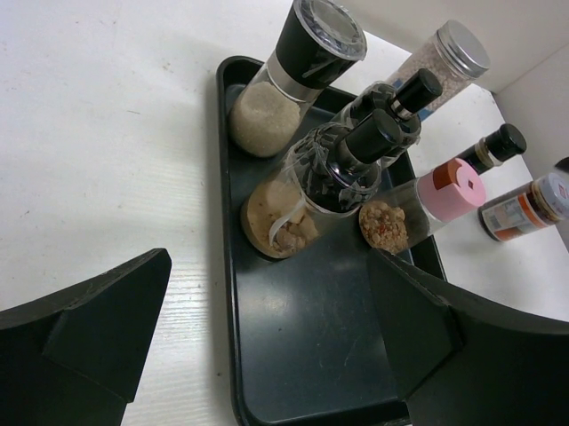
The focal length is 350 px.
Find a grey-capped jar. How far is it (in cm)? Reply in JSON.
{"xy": [524, 209], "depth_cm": 43.6}
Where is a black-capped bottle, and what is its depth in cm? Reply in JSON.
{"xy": [493, 146], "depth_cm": 40.1}
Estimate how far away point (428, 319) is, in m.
0.09
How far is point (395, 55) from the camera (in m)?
0.57
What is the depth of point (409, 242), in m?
0.34
